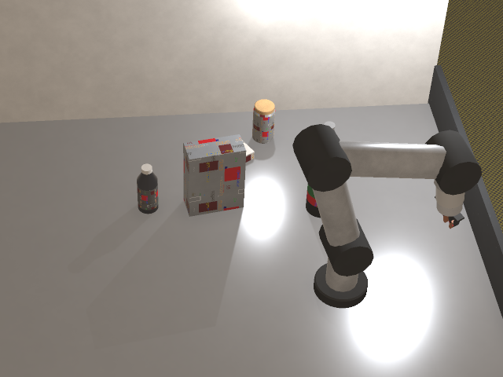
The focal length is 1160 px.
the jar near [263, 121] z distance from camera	3.44 meters
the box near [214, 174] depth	3.19 meters
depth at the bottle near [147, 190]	3.22 meters
